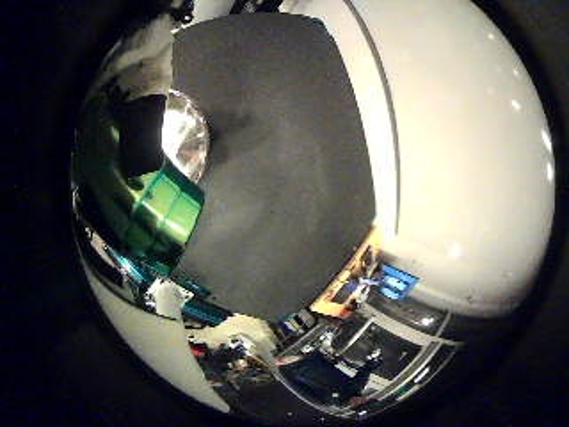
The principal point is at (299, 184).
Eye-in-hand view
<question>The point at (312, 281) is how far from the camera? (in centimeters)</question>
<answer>48.5cm</answer>
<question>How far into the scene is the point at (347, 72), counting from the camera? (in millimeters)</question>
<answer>483mm</answer>
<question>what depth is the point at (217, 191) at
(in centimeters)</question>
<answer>25.9cm</answer>
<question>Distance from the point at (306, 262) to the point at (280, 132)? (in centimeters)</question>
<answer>44.8cm</answer>
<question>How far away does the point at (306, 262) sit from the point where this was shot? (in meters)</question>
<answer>0.452m</answer>
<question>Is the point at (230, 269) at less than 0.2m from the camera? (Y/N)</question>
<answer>N</answer>
